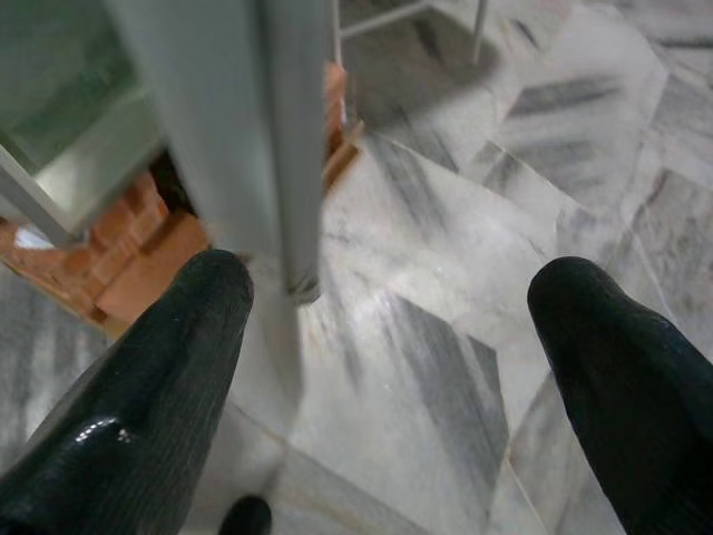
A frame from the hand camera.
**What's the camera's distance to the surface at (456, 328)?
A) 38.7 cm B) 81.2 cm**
B

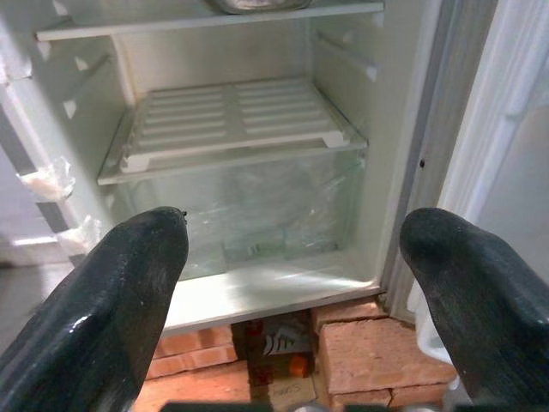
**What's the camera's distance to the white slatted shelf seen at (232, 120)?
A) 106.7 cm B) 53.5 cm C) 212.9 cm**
B

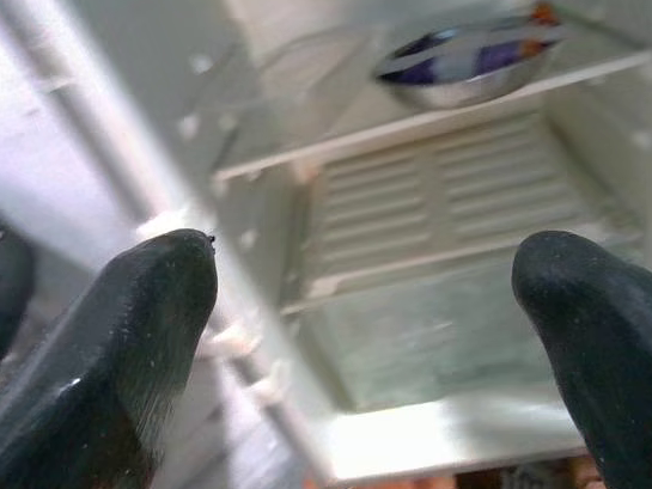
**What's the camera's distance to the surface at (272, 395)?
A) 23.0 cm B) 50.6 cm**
B

